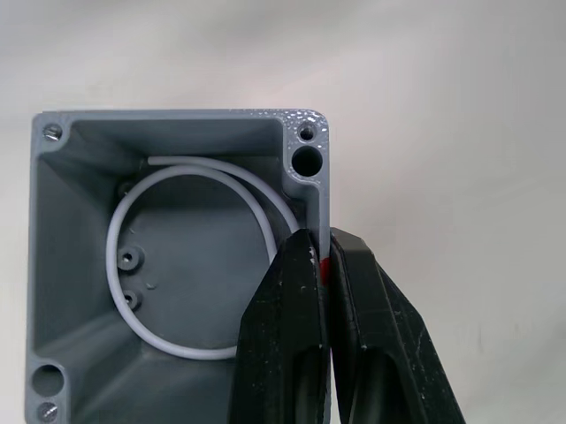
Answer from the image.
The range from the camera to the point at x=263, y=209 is 0.113 meters.
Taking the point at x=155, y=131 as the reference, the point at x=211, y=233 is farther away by 0.025 meters.
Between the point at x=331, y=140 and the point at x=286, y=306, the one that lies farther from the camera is the point at x=331, y=140.
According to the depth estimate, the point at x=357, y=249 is 0.078 meters from the camera.
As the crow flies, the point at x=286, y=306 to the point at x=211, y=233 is 0.057 meters.
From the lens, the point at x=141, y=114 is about 0.080 meters away.
